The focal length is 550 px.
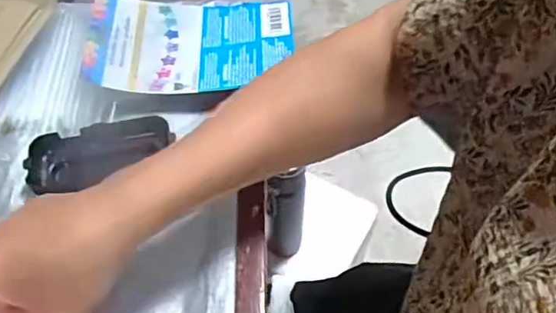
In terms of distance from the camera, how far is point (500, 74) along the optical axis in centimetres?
29.7

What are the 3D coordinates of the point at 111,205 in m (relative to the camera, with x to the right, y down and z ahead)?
(-0.097, 0.029, 0.315)

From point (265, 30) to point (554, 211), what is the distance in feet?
1.075

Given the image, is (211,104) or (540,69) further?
(211,104)

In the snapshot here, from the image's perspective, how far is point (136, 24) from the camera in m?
0.505

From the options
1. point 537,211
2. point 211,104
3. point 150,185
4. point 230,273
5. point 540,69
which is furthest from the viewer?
point 211,104

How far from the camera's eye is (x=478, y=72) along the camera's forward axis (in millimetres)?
326

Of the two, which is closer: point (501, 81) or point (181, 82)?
point (501, 81)

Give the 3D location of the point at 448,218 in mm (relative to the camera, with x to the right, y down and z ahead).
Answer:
(115, 42, 375)

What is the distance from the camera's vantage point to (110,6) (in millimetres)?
505

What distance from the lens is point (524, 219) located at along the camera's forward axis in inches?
10.33

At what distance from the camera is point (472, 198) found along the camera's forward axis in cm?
35.2

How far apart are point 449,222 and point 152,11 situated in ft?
1.085

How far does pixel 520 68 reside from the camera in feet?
0.951

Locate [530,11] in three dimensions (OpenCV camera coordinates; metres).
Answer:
(0.122, -0.070, 0.274)

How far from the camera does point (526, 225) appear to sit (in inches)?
10.28

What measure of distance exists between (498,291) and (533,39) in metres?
0.124

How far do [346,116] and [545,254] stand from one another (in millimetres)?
148

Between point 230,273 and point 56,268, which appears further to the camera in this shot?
point 230,273

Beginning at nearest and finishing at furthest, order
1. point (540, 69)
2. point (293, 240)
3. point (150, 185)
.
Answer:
point (540, 69)
point (150, 185)
point (293, 240)

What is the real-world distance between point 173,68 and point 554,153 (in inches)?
12.92

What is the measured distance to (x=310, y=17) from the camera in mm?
1745

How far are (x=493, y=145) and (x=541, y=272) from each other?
0.103m
